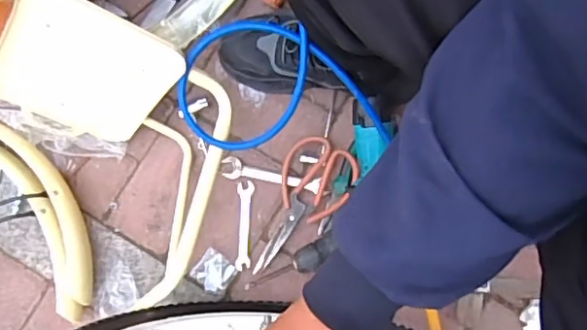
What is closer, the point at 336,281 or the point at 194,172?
the point at 336,281

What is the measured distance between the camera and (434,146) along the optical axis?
366mm

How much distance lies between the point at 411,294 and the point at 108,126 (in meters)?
0.523

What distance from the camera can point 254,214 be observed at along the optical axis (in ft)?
2.629

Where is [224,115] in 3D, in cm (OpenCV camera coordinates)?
(-9.0, -6.5, 75.2)

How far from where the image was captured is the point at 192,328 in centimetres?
70.7

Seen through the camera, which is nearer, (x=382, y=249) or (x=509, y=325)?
(x=382, y=249)

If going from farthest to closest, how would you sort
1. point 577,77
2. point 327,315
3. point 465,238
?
1. point 327,315
2. point 465,238
3. point 577,77

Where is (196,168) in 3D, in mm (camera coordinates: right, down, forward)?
(-136, 5, 818)

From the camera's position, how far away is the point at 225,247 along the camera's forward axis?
0.790 m

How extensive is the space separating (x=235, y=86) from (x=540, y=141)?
21.72 inches

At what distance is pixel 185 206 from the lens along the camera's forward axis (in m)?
0.788

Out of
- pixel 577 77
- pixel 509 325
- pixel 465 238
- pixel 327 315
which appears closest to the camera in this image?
pixel 577 77

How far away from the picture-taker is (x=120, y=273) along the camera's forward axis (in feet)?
2.573

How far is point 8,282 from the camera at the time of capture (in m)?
0.781

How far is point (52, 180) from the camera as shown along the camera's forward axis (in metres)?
0.758

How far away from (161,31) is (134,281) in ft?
1.147

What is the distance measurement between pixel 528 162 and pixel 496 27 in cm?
8.0

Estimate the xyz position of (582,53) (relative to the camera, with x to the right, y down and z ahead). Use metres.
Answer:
(0.144, -0.055, 0.290)

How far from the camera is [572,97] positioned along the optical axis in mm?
307

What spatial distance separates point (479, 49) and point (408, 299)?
179mm

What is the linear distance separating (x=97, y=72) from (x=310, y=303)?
1.410ft
